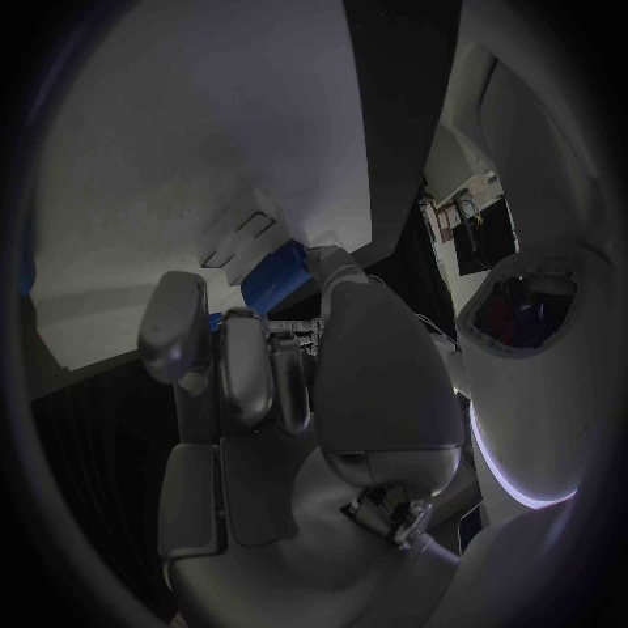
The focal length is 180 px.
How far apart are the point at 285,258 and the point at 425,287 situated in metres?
1.377

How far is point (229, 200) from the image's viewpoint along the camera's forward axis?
3.26 inches

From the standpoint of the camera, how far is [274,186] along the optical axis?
0.090m

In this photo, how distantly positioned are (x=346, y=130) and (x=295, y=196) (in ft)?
0.158

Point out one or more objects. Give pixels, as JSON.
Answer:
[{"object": "blue block", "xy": [278, 279]}]

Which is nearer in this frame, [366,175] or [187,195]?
[187,195]

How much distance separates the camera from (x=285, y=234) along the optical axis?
0.114 metres

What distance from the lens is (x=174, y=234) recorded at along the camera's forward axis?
79 mm

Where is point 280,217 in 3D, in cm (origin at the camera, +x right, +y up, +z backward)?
(-1.8, 5.0, -10.6)

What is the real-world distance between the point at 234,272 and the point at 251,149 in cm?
8.4

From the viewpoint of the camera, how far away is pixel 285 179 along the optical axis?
0.089 metres

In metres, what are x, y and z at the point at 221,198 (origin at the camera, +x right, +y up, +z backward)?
(-0.046, 0.048, -0.078)

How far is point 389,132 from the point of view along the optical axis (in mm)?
77

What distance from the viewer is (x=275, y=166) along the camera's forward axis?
76mm

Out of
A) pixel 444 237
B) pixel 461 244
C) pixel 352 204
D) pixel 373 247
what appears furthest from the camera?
pixel 444 237

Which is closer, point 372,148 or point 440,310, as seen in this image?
point 372,148

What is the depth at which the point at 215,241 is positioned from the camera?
96 mm

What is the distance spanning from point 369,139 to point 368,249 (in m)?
0.299
